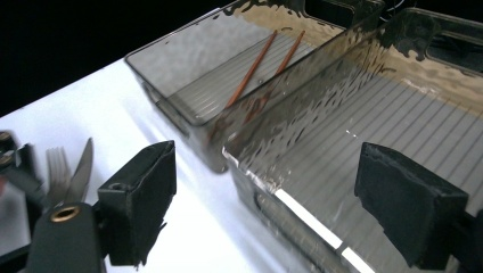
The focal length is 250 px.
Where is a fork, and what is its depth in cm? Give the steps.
Pixel: (59, 172)
Edges: (49, 177), (70, 176)
Span in the image = √((70 − 49)² + (177 − 176)²) = 21 px
Actual span ≈ 2.4 cm
Depth = focal length × actual span ÷ span in the image = 250 × 2.4 ÷ 21 = 28.6 cm
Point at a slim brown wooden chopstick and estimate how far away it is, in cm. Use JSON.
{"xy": [252, 71], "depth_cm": 34.2}
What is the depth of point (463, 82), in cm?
26.0
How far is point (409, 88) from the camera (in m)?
0.289
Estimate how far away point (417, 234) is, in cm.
6.7
